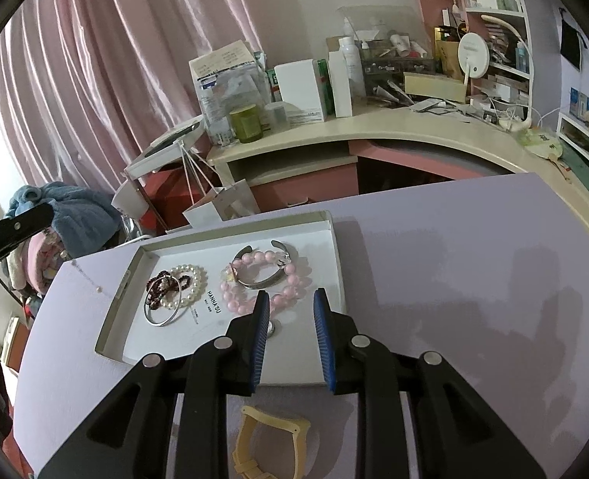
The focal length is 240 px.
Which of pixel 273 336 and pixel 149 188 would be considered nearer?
pixel 273 336

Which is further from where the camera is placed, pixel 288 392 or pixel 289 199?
pixel 289 199

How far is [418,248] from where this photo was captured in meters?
0.239

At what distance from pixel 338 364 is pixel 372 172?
69.3 cm

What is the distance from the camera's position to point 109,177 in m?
0.886

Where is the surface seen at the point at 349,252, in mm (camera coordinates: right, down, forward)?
(61, 14, 261)

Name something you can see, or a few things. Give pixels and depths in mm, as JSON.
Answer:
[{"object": "table", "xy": [466, 295], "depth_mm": 184}]

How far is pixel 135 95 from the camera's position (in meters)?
0.691

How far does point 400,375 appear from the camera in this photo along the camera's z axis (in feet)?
0.210

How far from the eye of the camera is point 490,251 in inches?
8.08

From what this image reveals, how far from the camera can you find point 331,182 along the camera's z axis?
678 mm

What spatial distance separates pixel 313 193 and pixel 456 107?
55.6 cm

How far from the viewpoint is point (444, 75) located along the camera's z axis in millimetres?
620

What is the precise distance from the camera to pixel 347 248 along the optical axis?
26.4 cm

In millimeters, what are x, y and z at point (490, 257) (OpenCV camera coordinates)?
(221, 21, 201)

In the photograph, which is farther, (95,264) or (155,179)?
(155,179)

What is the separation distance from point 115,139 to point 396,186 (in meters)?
1.198

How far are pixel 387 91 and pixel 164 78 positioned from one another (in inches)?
31.49
